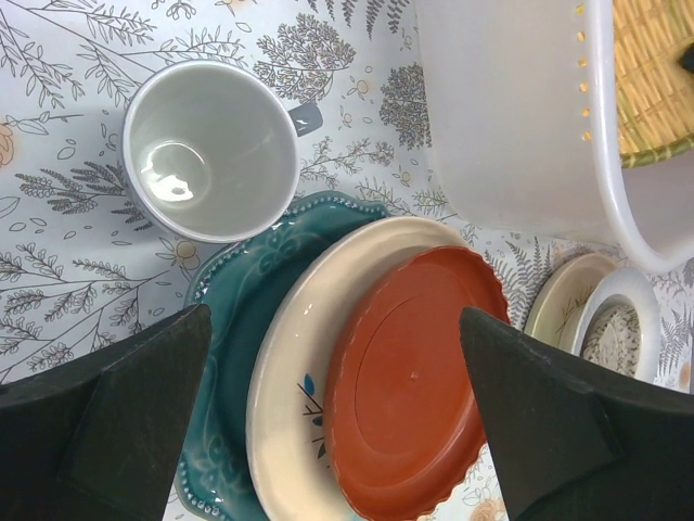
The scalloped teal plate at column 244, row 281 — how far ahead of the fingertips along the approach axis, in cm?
4.8 centimetres more.

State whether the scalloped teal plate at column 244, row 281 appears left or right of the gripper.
Left, that's it.

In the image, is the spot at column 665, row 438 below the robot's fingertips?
Yes.

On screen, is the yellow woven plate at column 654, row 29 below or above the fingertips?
The yellow woven plate at column 654, row 29 appears above the fingertips in the image.

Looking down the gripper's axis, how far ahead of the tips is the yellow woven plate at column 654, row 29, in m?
Around 0.205 metres forward.

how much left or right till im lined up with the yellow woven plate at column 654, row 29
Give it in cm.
It's 20.1 centimetres to the right.

